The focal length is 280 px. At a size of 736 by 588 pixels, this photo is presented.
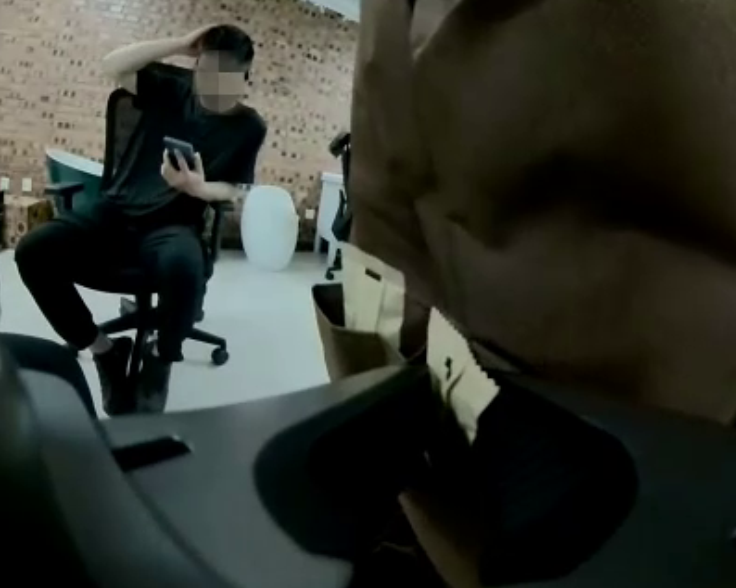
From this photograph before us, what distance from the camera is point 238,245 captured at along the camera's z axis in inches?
100.29

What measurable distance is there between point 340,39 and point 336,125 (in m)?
0.843

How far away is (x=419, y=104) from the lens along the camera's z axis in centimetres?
8.2

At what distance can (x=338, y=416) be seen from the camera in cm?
7.2

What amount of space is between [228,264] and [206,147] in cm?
155.2

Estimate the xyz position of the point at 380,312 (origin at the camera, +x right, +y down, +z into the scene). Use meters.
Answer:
(0.007, 0.010, 0.161)

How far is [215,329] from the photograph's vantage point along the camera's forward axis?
4.686ft

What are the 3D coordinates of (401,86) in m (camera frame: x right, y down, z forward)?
(0.009, -0.078, 0.088)

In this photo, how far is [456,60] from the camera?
5.3 cm

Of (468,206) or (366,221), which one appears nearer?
(468,206)

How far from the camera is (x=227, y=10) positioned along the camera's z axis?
1.604 m

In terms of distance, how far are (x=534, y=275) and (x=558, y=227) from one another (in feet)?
0.058

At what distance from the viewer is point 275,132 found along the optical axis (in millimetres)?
2256

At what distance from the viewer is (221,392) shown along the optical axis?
3.498 feet

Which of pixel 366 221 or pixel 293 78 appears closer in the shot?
pixel 366 221

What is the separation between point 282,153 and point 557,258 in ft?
8.983

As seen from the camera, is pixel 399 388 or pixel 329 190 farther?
pixel 329 190

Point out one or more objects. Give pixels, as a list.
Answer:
- cream card (451, 375)
